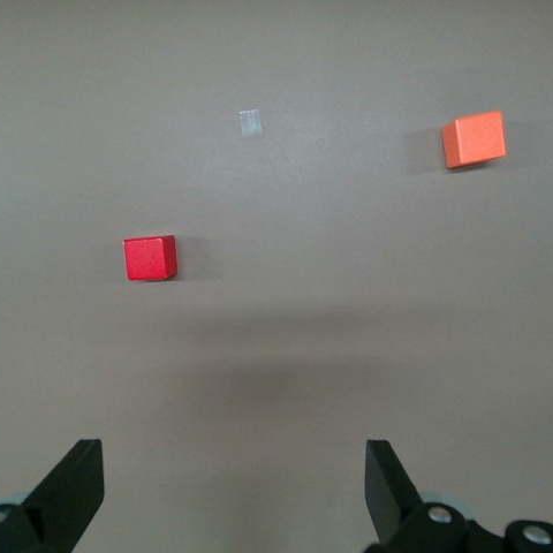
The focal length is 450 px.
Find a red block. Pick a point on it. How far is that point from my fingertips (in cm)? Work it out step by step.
Where the fingertips would meet: at (235, 450), depth ≈ 16.4 cm
Red block: at (149, 256), depth ≈ 53.0 cm
Forward = object depth − fingertip depth = 53.0 − 16.4 = 36.6 cm
Right of the fingertips ≈ -12.6 cm
Down from the fingertips ≈ -9.2 cm
Distance = √(forward² + right² + down²) = √(36.6² + (-12.6)² + (-9.2)²) = 39.8 cm
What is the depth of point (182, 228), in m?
0.569
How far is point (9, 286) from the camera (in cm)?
59.5
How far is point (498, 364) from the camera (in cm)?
56.5
